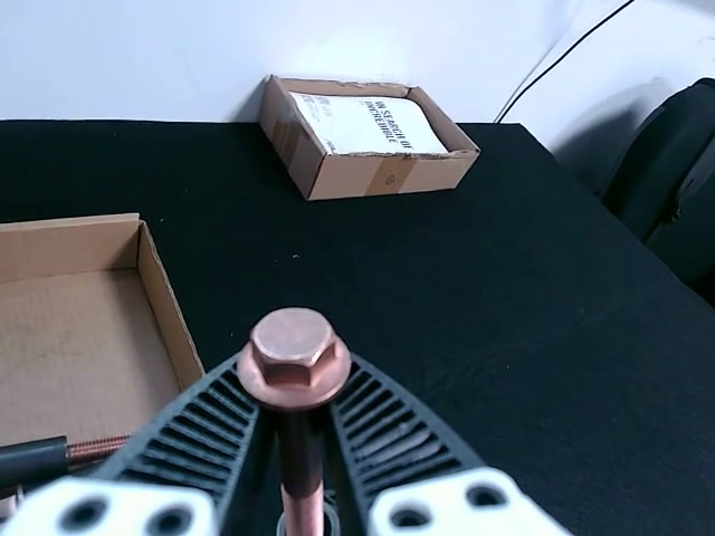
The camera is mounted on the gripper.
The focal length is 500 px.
Where along the depth axis is the point at (501, 195), counting from the camera in inches? Format: JSON

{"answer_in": 26.7}

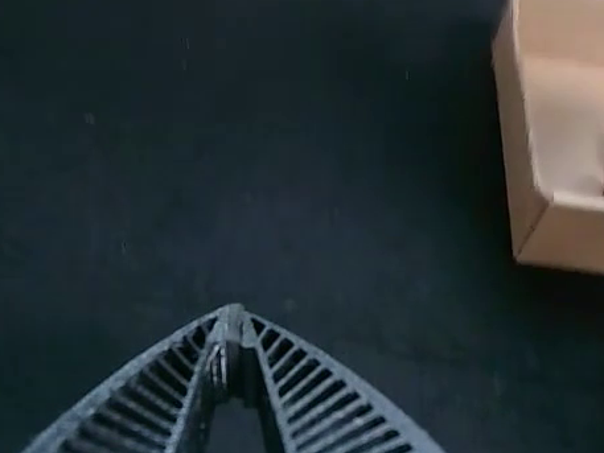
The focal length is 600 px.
Where along the depth axis is the box near (566, 235), counting from the camera in inches? Format: JSON

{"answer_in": 9.2}

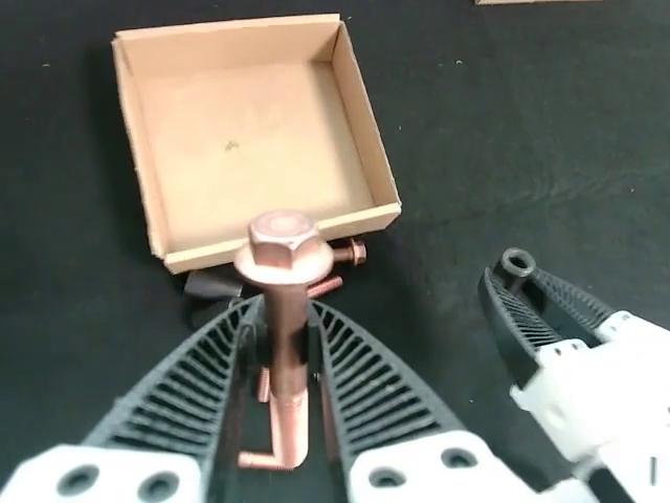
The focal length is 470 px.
Where along the depth axis is the point at (538, 392), counting from the camera in inches? Format: JSON

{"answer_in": 8.7}

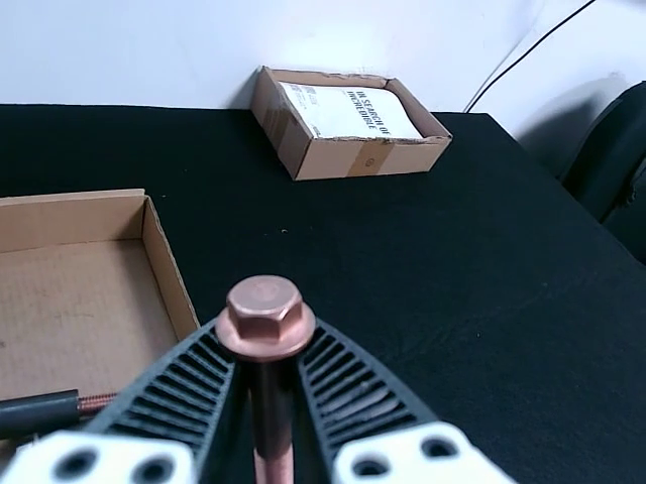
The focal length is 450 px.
Where along the depth axis is the point at (637, 469), counting from the camera in inches? Format: JSON

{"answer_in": 14.8}

